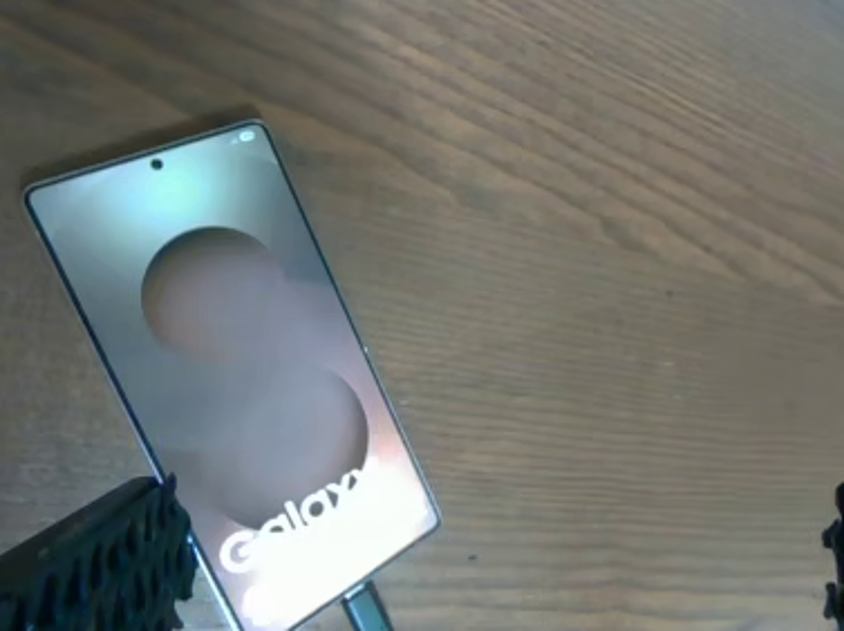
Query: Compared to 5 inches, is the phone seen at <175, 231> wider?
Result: no
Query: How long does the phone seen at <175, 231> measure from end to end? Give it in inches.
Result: roughly 6.3 inches
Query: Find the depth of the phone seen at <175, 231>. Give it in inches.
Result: roughly 9.2 inches
